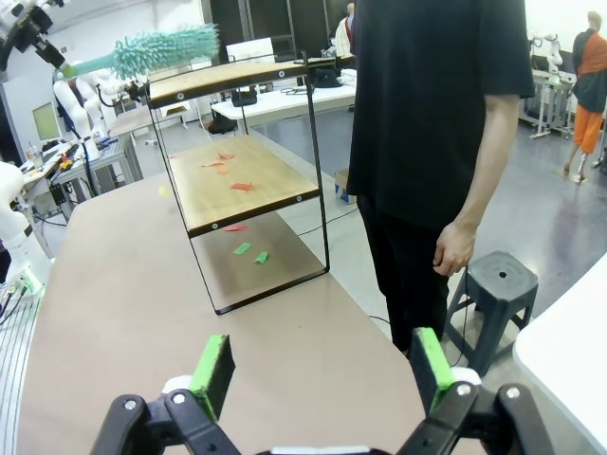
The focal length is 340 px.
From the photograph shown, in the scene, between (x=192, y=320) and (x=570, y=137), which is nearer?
(x=192, y=320)

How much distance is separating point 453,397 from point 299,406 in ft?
1.117

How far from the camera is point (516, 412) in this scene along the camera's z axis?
7.6 centimetres

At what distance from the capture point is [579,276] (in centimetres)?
154.4

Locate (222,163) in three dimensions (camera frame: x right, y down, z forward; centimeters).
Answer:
(-16.3, -14.7, 66.2)

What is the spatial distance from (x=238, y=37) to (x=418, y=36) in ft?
23.585

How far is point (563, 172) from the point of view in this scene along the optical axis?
2626mm

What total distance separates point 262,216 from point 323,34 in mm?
7853

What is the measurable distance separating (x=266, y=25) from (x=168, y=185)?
700.2cm

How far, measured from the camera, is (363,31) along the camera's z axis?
0.608m

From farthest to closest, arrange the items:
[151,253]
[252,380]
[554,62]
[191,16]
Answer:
[191,16] → [554,62] → [151,253] → [252,380]

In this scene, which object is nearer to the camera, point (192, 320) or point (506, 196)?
point (192, 320)

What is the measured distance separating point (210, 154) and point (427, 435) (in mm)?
731

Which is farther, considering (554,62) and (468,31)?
(554,62)

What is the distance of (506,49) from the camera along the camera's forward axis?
1.355 feet

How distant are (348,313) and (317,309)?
1.95 inches

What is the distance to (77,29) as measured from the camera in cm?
436.1

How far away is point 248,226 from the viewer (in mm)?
761

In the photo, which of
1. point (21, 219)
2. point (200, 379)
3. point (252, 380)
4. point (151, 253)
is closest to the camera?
point (200, 379)

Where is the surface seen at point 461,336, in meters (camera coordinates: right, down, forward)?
(0.619, 0.391, 1.210)

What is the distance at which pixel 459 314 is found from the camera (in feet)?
4.293

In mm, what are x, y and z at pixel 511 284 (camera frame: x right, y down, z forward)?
(721, 167, 1029)

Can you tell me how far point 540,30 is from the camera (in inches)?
125.96
